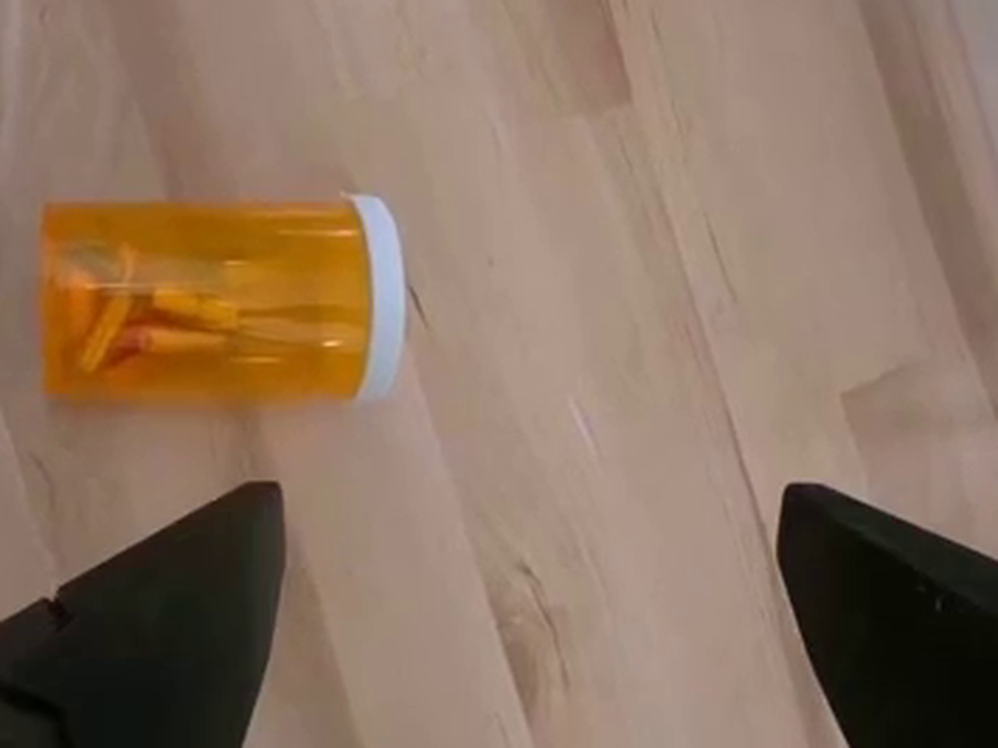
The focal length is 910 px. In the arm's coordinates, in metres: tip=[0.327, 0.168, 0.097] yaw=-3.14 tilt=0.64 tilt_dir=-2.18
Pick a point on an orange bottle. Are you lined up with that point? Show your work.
Orange bottle: pixel (217, 296)
Spot straight below the gripper: (311, 506)
Error right in the image ≈ -0.027 m
Error up in the image ≈ 0.042 m
Image right, in the arm's axes = (cos(yaw), sin(yaw)) = (cos(-3.14), sin(-3.14)) = (-1.000, -0.002)
Image up, in the arm's axes = (-sin(yaw), cos(yaw)) = (0.002, -1.000)
Move = error right · image right + error up · image up = -0.027 · (-1.000, -0.002) + 0.042 · (0.002, -1.000) = (0.027, -0.042) m
Target = tip + move = (0.327, 0.168) + (0.027, -0.042) = (0.354, 0.126) m
Distance to move = √(0.027² + (-0.042)²) = 0.050 m
Lined up (within 0.02 m)? 0.050 ≥ 0.02, so no
